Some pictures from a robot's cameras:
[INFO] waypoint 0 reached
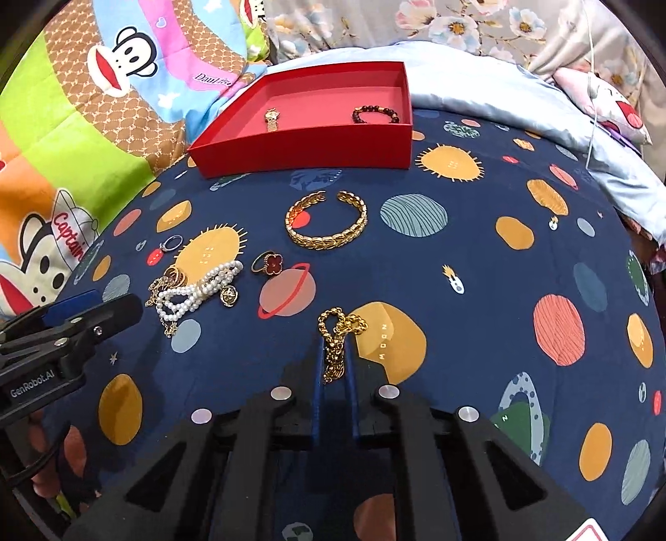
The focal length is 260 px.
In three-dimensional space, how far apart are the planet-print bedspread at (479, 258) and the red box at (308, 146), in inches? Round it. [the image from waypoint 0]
7
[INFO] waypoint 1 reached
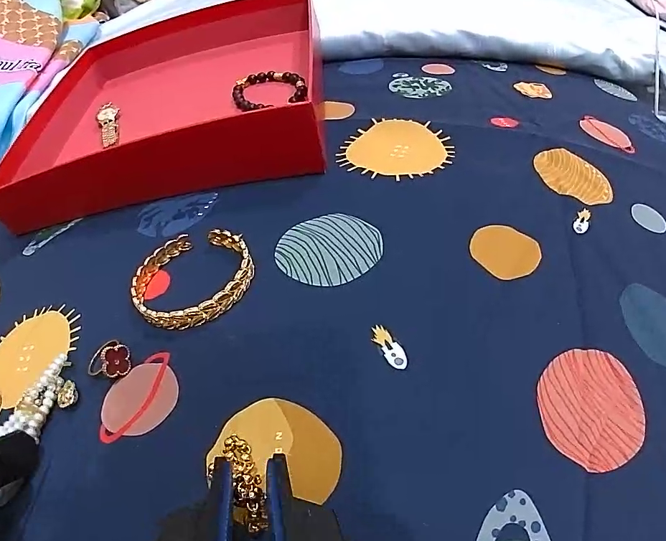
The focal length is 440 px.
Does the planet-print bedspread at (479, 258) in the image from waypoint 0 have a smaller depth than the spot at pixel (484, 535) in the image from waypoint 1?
no
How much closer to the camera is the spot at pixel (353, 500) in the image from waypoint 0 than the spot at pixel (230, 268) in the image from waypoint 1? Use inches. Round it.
5
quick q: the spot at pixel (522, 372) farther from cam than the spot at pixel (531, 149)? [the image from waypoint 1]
no
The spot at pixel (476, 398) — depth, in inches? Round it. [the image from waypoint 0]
4
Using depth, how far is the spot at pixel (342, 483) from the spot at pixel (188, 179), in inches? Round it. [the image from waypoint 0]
14
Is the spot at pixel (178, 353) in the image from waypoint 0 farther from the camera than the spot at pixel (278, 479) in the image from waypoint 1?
yes
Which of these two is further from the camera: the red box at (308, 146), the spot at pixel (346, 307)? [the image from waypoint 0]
red box at (308, 146)
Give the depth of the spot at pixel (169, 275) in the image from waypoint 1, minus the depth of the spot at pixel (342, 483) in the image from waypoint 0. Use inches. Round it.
5
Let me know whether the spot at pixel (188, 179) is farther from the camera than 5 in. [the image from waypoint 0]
yes
